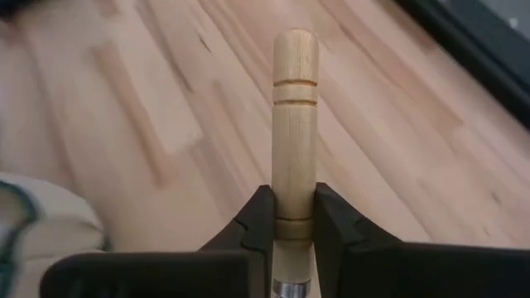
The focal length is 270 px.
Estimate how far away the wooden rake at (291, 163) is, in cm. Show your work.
Real span ≈ 1.7 cm
Opposite edges: (272, 163), (316, 163)
Span in the image = 316 − 272 = 44 px
Depth = focal length × real span ÷ span in the image = 270 × 1.7 ÷ 44 = 10.4 cm
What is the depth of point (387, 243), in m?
0.061
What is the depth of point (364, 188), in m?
0.238
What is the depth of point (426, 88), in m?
0.260
